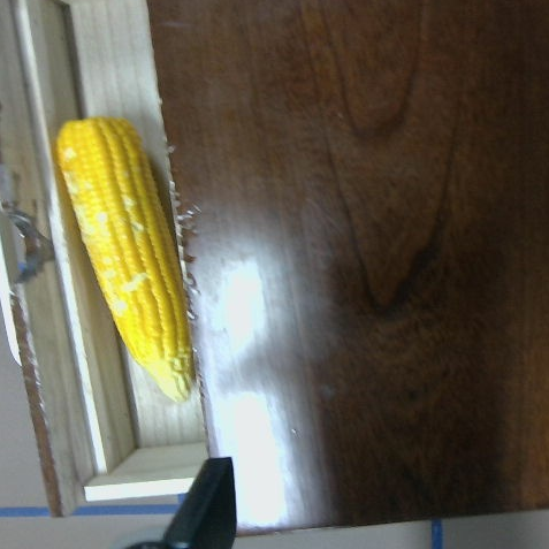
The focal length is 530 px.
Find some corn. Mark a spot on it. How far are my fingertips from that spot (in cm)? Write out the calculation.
Where the fingertips would meet: at (393, 466), depth ≈ 16.0 cm
Corn: at (101, 160), depth ≈ 30.2 cm
Forward = object depth - fingertip depth = 30.2 - 16.0 = 14.2 cm
Right of the fingertips ≈ -15.4 cm
Down from the fingertips ≈ -12.2 cm
Total distance = sqrt(forward^2 + right^2 + down^2) = sqrt(14.2^2 + (-15.4)^2 + (-12.2)^2) = 24.2 cm
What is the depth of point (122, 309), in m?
0.31
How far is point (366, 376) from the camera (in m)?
0.27
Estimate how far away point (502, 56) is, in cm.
25.3
